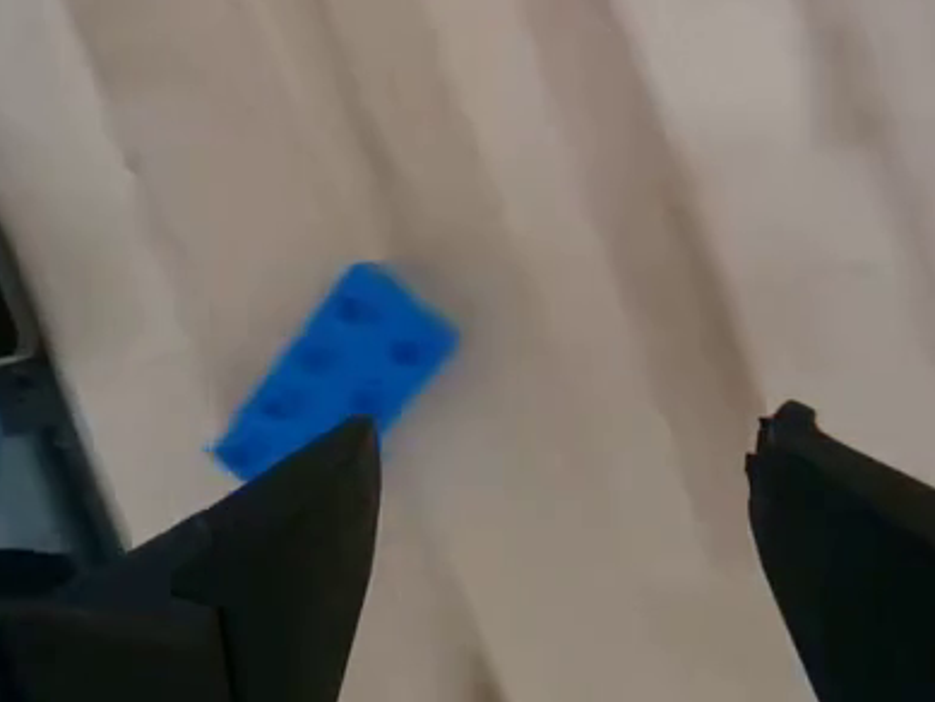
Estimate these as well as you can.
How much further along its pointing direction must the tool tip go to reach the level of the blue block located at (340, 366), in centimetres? The forward offset of the blue block located at (340, 366) from the gripper's fingertips along the approach axis is 8 centimetres.
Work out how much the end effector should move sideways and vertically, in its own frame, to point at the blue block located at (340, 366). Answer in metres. The sideways and vertical offset from the gripper's axis to the blue block located at (340, 366) is 0.05 metres left and 0.02 metres down.
